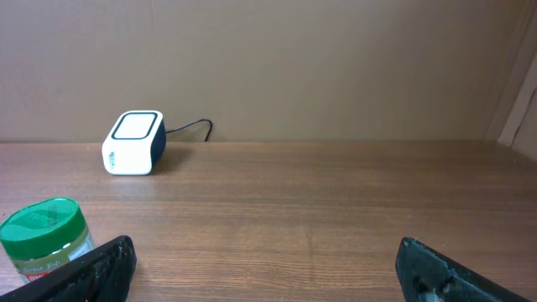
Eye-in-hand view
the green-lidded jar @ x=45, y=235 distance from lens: 0.250 m.
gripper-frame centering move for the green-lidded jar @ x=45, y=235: Left by 0.205 m, then down by 0.104 m.
